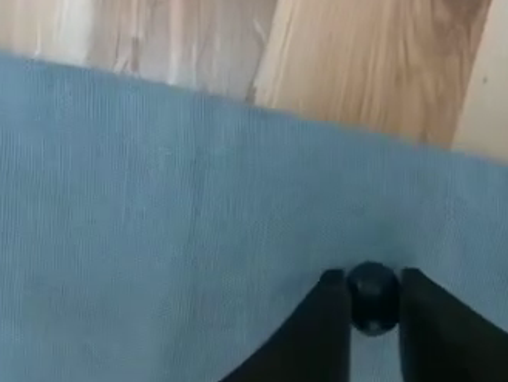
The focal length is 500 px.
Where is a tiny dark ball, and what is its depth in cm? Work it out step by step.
Position in the image: (369, 294)
Opposite edges: (370, 261), (379, 335)
Span in the image = √((379 − 370)² + (335 − 261)²) = 75 px
Real span ≈ 1.6 cm
Distance from the camera = focal length × real span / span in the image = 500 × 1.6 / 75 = 10.7 cm
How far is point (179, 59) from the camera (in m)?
0.106
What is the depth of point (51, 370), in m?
0.113
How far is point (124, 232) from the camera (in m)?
0.109
